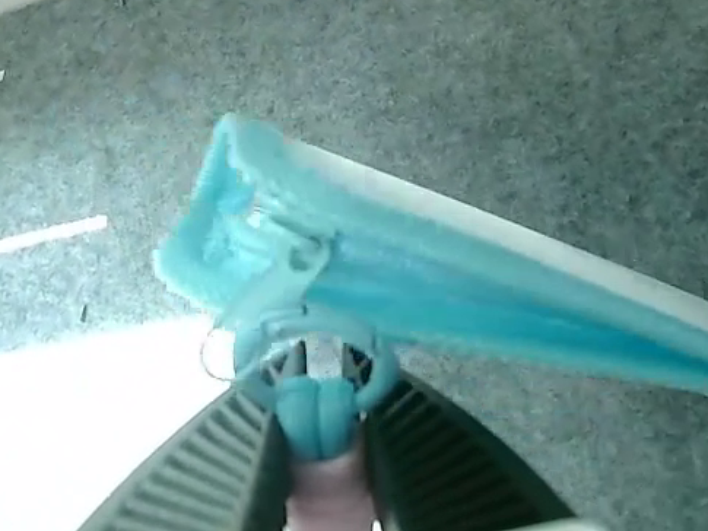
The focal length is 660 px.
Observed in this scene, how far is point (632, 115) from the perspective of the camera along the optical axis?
0.985 feet

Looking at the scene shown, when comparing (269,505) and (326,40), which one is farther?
(326,40)

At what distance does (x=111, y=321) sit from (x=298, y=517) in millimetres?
282

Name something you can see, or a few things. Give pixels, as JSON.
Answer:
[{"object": "long turquoise fabric pouch", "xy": [494, 296]}]

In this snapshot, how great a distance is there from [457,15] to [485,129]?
0.202ft

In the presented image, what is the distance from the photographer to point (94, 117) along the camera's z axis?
0.390m

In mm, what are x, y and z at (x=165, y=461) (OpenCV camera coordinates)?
(-27, 28, 97)

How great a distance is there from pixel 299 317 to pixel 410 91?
9.31 inches

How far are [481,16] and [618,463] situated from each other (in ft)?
0.725

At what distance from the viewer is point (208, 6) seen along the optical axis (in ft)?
1.236

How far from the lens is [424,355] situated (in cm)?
31.5

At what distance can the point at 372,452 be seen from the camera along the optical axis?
10.3cm

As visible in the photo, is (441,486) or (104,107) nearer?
(441,486)

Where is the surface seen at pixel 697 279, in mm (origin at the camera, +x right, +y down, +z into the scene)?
(150, 6, 284)

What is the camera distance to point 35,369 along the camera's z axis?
378 mm

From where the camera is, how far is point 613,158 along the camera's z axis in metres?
0.300

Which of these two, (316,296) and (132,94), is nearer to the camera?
(316,296)

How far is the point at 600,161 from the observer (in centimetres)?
30.2
